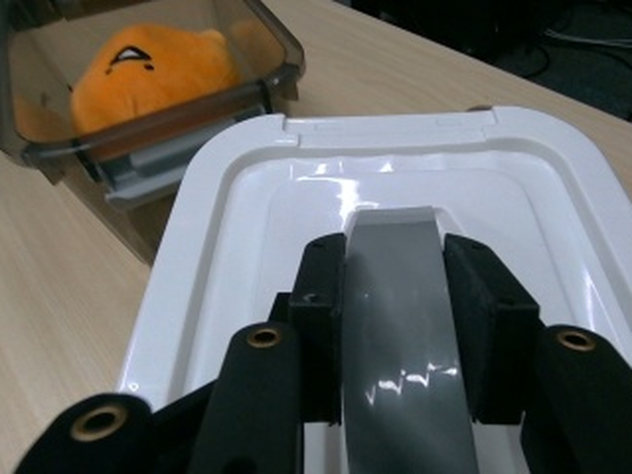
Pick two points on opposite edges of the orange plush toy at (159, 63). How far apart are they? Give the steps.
True span ≈ 11.9 cm
Edges: (73, 91), (225, 42)
Span in pixels = √((225 − 73)² + (91 − 42)²) = 160 px
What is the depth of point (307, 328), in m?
0.071
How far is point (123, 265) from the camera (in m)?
0.316
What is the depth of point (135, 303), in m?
0.295
